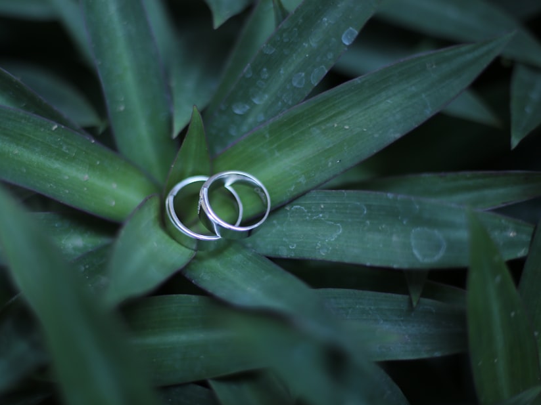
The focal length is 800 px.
<question>Tell me the distance from the camera to the silver ring at column 185, row 231.
a) 4.8 in
b) 14.8 in
c) 8.5 in</question>
<answer>c) 8.5 in</answer>
<question>Out of the green leaf at column 353, row 121 and the surface at column 535, row 149, which is closer in?
a) the surface at column 535, row 149
b) the green leaf at column 353, row 121</question>
<answer>b) the green leaf at column 353, row 121</answer>
<question>Distance from the surface at column 535, row 149 to the silver ring at column 185, row 231?
a) 25.9 in
b) 5.7 in
c) 55.3 in
d) 12.1 in</question>
<answer>b) 5.7 in</answer>
<question>is the surface at column 221, row 365 more distant from the lens than the surface at column 188, row 78
a) Yes
b) No</question>
<answer>b) No</answer>
<question>For this image, determine the depth of the surface at column 487, row 248.
a) 4.7 in
b) 8.1 in
c) 2.7 in</question>
<answer>b) 8.1 in</answer>
